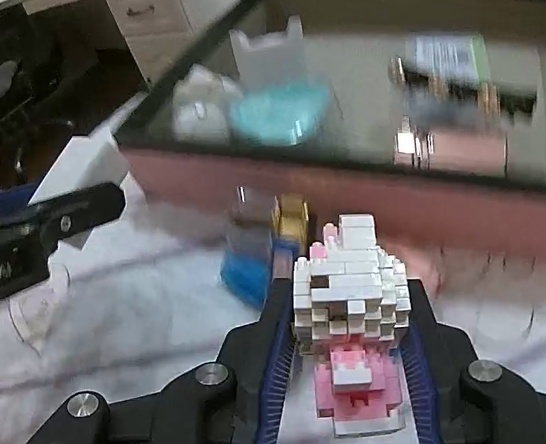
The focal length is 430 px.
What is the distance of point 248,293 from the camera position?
0.221m

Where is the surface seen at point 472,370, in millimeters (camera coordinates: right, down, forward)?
(36, 29, 72)

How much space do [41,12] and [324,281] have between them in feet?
7.226

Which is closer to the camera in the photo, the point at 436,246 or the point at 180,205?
the point at 436,246

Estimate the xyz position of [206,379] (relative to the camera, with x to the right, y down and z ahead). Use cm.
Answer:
(-1.4, 3.0, 7.9)

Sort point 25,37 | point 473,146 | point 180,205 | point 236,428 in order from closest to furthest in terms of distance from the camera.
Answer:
1. point 236,428
2. point 473,146
3. point 180,205
4. point 25,37

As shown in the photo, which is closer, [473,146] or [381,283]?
[381,283]

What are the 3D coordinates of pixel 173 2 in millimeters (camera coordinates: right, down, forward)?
(-283, -567, 1018)

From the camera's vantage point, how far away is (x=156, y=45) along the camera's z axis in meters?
1.175

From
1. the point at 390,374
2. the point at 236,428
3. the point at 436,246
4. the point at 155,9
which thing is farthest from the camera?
the point at 155,9

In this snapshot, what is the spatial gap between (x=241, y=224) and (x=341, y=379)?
0.137m

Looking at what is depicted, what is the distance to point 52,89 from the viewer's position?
5.506ft

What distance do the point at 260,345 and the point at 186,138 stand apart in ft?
0.562

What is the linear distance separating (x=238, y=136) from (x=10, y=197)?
141 millimetres

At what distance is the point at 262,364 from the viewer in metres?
0.085

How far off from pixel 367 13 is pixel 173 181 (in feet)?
0.773

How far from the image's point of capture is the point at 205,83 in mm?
278

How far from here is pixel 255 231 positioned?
0.218 m

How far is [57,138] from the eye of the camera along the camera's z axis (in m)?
1.896

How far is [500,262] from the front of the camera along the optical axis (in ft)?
0.635

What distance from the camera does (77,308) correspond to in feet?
0.825

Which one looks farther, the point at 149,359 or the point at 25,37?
the point at 25,37

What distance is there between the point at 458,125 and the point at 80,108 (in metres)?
2.179
